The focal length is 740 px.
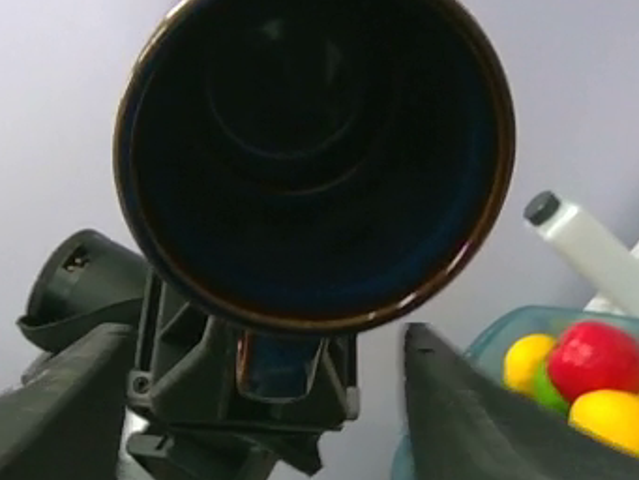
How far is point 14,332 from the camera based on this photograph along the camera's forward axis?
81.5 centimetres

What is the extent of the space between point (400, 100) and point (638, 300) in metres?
0.644

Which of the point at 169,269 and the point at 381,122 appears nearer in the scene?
the point at 169,269

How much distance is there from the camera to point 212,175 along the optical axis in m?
0.138

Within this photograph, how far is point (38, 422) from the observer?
0.304ft

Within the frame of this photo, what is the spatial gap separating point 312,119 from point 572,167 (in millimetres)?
827

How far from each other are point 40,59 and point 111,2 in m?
0.100

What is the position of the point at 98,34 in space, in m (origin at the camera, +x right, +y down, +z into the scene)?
(-0.245, -0.228, 0.807)

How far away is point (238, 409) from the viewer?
0.215 meters

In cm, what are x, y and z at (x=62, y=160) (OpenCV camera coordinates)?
(-28.6, -8.9, 81.0)

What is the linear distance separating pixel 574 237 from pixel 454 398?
24.88 inches

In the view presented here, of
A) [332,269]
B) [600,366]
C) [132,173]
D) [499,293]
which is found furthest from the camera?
[499,293]

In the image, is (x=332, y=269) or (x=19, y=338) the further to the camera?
(x=19, y=338)

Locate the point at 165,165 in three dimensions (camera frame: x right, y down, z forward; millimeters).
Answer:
(-26, -12, 122)

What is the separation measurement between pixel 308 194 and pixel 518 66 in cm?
80.2

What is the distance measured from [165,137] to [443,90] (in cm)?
4.7

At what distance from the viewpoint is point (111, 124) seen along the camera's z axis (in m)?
0.817

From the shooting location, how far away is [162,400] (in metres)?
0.203

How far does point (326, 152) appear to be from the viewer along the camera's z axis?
147mm

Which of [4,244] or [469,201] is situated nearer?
[469,201]

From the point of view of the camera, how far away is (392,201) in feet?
0.457

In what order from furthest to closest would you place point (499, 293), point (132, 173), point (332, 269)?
1. point (499, 293)
2. point (332, 269)
3. point (132, 173)

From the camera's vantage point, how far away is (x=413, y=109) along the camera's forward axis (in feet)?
0.451
